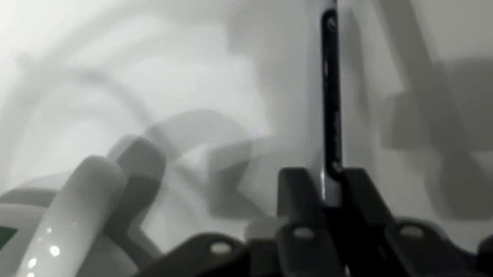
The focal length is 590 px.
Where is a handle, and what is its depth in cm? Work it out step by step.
Position in the image: (89, 195)
Endpoints: (40, 221), (89, 248)
Span in the image = √((89 - 40)² + (248 - 221)²) = 56 px
True span ≈ 1.7 cm
Depth = focal length · true span / span in the image = 590 · 1.7 / 56 = 17.9 cm
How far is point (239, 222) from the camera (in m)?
0.248
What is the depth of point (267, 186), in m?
0.240
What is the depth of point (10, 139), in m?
0.244
